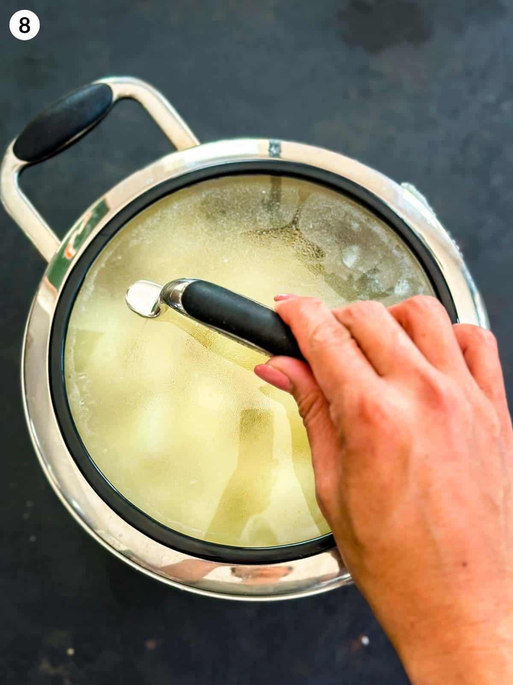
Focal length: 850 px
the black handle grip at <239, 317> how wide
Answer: ~1.8 cm
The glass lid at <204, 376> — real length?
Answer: ~19.9 cm
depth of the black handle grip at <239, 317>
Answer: ~40.4 cm
